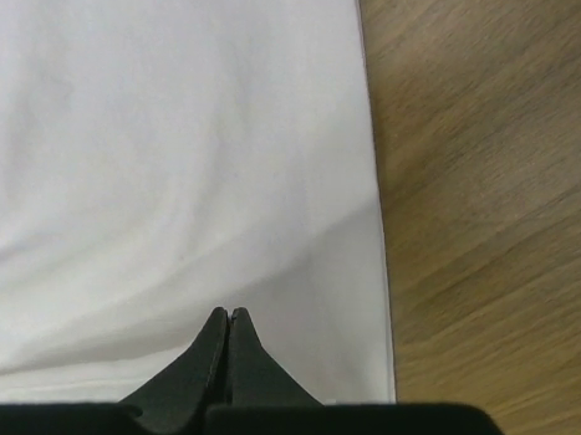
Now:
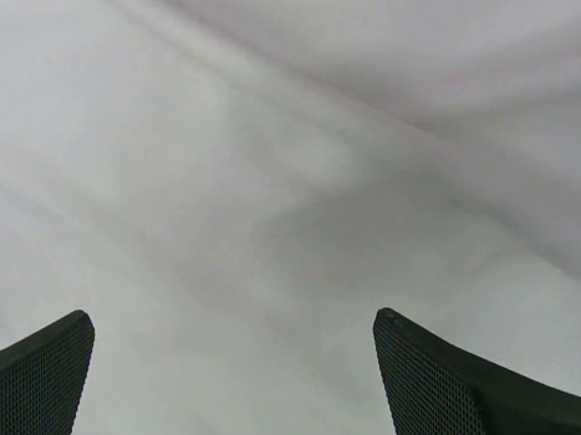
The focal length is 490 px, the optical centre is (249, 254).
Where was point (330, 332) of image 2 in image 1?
[30, 118]
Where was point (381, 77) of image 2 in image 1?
out of view
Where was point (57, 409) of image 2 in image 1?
on the gripper
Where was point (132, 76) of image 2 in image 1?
out of view
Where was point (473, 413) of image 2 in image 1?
on the gripper
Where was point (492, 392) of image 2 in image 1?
on the gripper
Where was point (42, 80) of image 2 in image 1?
out of view
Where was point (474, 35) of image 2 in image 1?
out of view
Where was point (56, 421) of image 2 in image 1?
on the gripper
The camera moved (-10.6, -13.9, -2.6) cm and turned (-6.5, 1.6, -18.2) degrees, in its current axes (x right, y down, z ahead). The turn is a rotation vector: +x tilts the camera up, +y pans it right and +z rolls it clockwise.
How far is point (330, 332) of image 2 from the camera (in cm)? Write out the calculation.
Same point in image 1: (30, 118)
Lens distortion: small
With the camera's turn undone = (30, 118) rotated by (6.5, -1.6, 18.2) degrees = (69, -14)
Parallax in y = -14 − 332 = -346 px
Pixels from centre = -14 − 254 = -268 px
Depth = (focal length × move down − pixels from centre × move ahead) ÷ parallax = (490 × (-13.9) − (-268) × (-2.6)) ÷ (-346) = (-6811 − 696.8) ÷ (-346) = -7507.8 ÷ (-346) = 21.7 cm
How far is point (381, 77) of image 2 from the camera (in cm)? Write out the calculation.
Same point in image 1: out of view, so can't triangulate
Depth ≈ 17.5 cm
